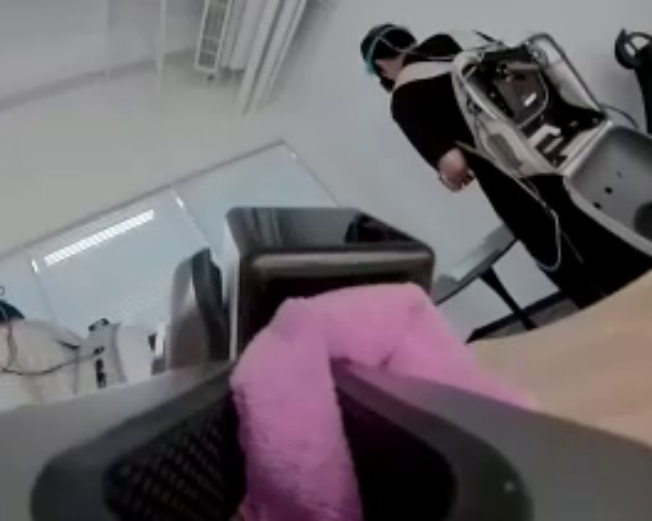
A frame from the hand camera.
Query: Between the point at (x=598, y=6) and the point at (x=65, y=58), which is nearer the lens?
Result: That's the point at (x=598, y=6).
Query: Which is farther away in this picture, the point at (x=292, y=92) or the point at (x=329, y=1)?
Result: The point at (x=292, y=92), I'd say.
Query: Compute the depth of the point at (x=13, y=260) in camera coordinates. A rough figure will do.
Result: Close to 6 feet.
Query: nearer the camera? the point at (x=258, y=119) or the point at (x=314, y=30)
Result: The point at (x=314, y=30).
